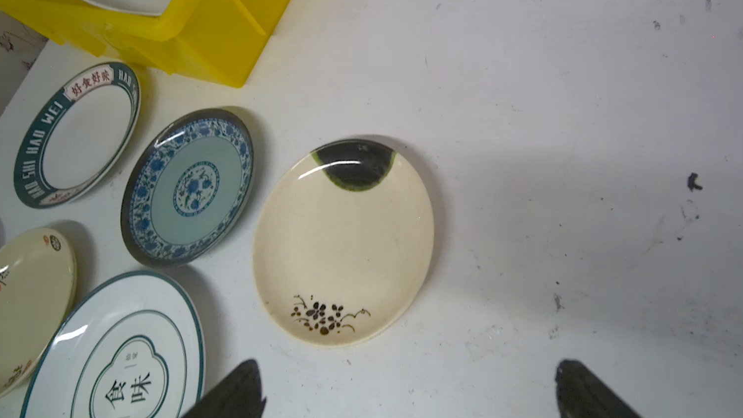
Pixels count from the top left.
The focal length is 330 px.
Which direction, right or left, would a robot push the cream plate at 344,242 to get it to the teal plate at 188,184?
left

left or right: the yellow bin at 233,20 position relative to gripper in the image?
left

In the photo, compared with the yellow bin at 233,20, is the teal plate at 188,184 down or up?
down

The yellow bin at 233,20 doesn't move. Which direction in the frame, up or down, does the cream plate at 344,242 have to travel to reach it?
up

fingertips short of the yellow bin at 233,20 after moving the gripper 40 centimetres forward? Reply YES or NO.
NO.

